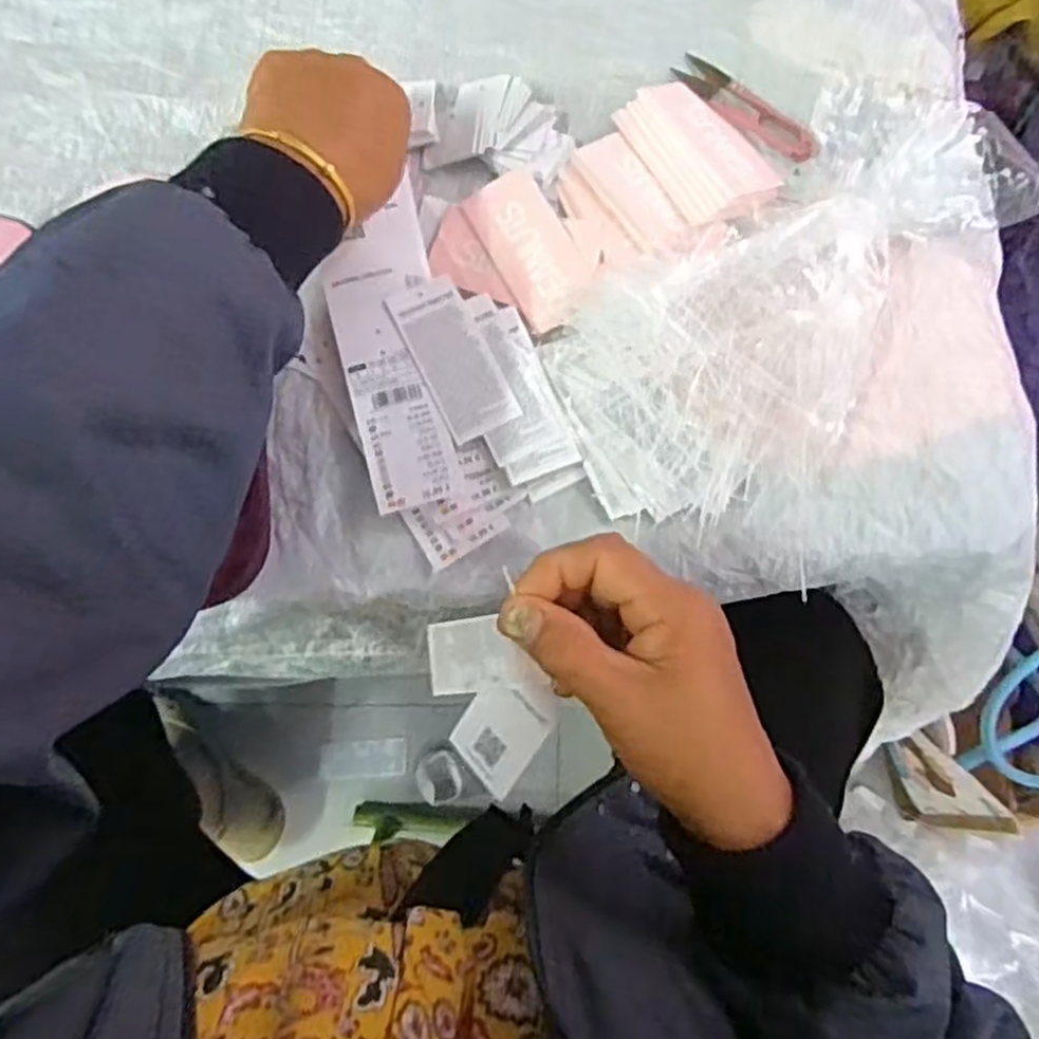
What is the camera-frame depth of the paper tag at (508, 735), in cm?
40.4
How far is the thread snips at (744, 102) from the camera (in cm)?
48.8
